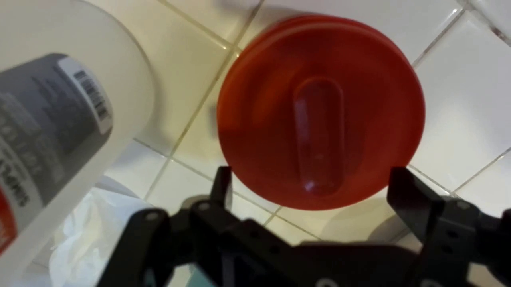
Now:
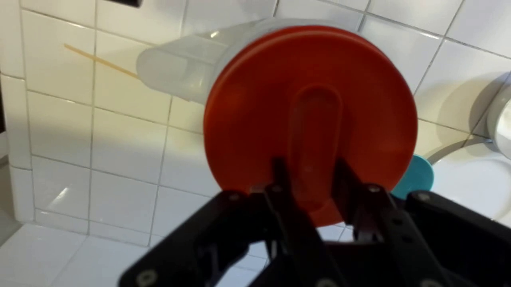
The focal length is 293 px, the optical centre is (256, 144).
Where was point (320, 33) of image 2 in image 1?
moved
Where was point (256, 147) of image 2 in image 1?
moved
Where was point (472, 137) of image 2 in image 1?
hidden
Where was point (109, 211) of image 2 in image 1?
out of view
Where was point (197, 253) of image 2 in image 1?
on the gripper
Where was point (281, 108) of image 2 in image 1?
moved
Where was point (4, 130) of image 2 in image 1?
out of view
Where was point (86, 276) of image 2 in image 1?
out of view
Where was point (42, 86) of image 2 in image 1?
out of view
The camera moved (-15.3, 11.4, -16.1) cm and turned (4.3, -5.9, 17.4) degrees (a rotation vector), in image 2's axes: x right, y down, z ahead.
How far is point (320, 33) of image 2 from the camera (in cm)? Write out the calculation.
Same point in image 1: it moved, so can't triangulate
Estimated depth ≈ 13.4 cm
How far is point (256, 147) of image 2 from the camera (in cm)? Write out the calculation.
Same point in image 1: it moved, so can't triangulate
Estimated depth ≈ 16.0 cm
